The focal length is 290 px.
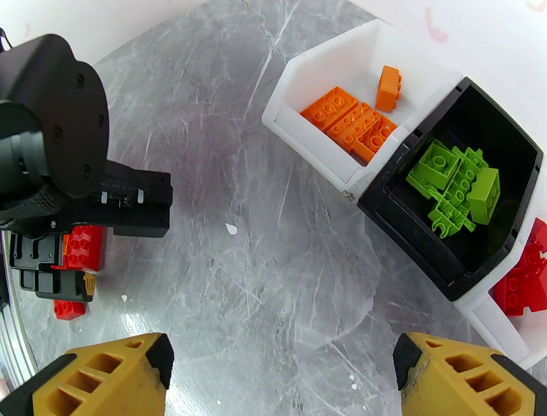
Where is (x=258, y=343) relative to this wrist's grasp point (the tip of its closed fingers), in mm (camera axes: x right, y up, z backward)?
(-20, -61, -129)

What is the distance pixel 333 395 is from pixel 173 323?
152mm

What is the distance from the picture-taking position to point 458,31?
296 millimetres

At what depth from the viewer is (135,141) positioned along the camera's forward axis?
0.999ft

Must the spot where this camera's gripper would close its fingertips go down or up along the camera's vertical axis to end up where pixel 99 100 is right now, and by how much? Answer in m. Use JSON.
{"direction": "up", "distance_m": 0.098}

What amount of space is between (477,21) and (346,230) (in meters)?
0.363

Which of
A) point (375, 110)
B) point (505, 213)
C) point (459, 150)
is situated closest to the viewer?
point (505, 213)

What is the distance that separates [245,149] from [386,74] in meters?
0.180

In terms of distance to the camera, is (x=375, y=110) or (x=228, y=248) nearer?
(x=228, y=248)

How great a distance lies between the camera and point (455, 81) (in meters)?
0.218

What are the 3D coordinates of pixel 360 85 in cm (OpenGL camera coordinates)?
(9.8, 15.1, -31.4)

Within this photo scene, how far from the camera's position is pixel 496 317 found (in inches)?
6.72

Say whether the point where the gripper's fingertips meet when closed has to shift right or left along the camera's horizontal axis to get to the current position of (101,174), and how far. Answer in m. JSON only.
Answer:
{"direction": "left", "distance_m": 0.085}

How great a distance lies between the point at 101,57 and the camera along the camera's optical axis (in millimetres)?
437

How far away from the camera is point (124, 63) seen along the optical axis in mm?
374

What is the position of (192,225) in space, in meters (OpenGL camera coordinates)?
(-0.082, -0.014, -0.261)

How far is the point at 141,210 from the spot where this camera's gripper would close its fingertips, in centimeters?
13.8

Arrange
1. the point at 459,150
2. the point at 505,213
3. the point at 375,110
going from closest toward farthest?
the point at 505,213
the point at 459,150
the point at 375,110

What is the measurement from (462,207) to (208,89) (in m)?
0.314

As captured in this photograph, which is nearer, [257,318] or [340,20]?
[257,318]

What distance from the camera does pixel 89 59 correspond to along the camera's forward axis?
0.426 meters

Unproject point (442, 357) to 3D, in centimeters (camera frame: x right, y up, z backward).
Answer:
(4.8, -4.3, -6.5)

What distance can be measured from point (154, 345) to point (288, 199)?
7.95 inches

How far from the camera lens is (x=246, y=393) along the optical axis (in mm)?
202

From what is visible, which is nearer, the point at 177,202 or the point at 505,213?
the point at 505,213

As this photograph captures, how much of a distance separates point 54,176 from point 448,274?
0.252 meters

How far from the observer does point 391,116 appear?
11.64 inches
